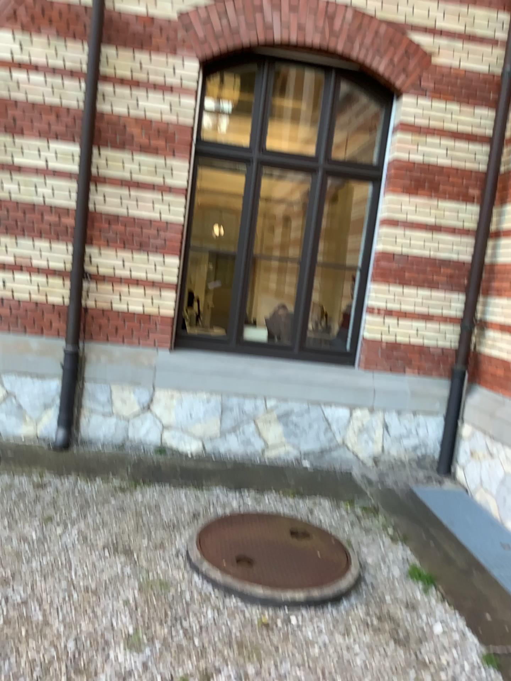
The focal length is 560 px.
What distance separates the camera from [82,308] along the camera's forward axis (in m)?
4.61

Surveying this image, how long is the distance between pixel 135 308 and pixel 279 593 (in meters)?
2.67

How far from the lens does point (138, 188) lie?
15.0ft

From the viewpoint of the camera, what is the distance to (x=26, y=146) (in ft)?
14.7

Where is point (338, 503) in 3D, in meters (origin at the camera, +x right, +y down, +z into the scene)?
(0.61, 1.24, 4.11)

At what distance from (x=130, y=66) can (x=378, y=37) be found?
6.75ft

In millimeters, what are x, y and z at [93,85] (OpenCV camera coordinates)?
(-1262, -1939, 4402)

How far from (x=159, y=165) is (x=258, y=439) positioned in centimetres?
242

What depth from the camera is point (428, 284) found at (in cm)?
491

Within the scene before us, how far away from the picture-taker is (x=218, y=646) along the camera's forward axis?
2.40m

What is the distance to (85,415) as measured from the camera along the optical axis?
462cm

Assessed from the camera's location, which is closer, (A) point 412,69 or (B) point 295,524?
(B) point 295,524

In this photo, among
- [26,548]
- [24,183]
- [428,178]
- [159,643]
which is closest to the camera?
[159,643]

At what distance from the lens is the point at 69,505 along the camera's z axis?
3.56 meters

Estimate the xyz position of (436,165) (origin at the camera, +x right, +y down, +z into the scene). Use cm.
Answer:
(156, -144, 482)

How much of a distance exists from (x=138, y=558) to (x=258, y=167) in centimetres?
332

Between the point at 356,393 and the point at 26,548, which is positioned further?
the point at 356,393

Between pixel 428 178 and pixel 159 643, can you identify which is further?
pixel 428 178

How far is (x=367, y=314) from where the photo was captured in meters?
4.91

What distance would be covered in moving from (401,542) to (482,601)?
661 millimetres

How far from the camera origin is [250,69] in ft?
15.6

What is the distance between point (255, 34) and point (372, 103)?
117 cm

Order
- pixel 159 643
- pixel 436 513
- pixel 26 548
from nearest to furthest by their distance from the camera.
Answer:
pixel 159 643, pixel 26 548, pixel 436 513
